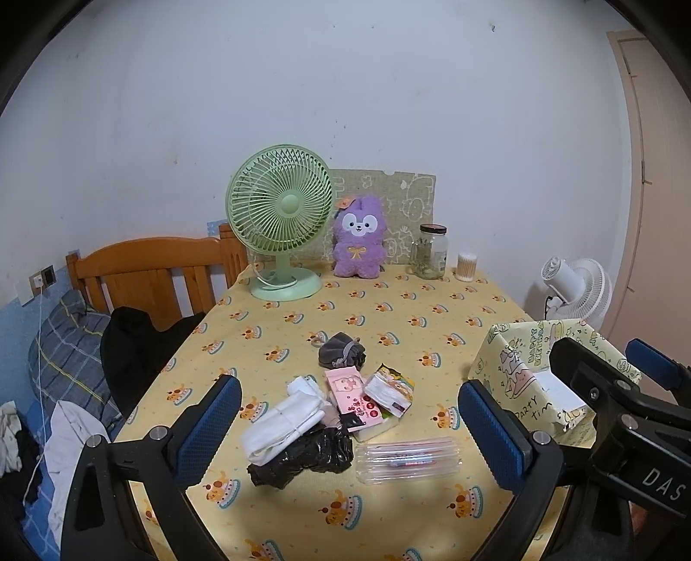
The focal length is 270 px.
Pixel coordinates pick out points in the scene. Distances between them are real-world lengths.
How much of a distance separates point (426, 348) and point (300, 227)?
0.315 m

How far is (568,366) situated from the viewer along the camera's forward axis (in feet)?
0.280

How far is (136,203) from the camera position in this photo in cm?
65.2

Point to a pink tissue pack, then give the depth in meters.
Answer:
(352, 399), 0.275 meters

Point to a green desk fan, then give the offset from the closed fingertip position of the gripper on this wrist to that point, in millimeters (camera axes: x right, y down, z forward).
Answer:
(280, 215), offset (-120, -187, 314)

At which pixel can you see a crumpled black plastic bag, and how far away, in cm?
[302, 455], 20.1 cm

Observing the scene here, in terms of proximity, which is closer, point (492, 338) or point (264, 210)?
point (492, 338)

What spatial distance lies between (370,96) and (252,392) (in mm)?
755

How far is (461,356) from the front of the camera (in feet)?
1.279

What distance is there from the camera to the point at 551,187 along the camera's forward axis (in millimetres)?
670

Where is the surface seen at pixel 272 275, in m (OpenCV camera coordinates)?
(-0.182, -0.063, 0.616)

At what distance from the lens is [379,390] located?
0.847ft

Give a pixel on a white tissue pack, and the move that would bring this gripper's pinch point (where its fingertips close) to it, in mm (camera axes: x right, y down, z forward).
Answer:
(388, 393), offset (41, 58, 125)

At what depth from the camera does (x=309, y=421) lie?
0.221 m

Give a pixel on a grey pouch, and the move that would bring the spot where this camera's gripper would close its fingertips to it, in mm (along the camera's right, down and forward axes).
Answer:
[341,350], offset (-9, 31, 223)

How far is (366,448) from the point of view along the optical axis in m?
0.235

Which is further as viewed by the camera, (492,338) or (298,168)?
(298,168)

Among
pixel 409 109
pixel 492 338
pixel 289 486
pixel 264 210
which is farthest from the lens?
pixel 409 109

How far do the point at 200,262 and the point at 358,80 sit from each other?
0.718m

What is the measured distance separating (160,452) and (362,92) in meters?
0.811

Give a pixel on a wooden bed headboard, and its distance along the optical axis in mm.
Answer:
(150, 271), 735 mm

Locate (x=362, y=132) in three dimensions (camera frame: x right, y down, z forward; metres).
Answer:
(0.038, -0.463, 0.624)

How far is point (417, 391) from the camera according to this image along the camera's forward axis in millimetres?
327
